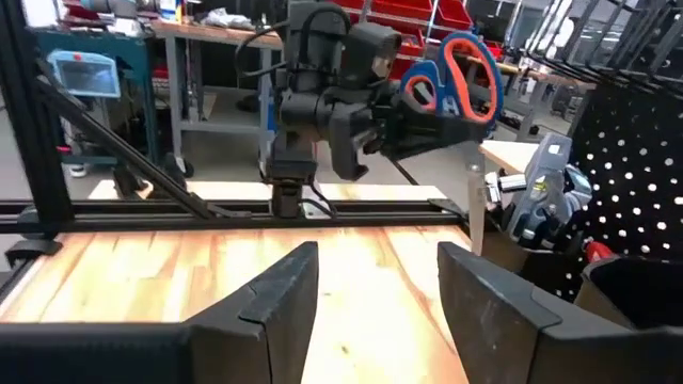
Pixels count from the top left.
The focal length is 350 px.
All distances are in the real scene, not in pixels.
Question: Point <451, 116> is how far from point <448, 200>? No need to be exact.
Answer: 547 mm

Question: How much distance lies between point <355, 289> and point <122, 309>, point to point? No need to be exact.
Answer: 310 mm

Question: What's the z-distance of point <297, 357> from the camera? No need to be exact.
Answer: 82 mm

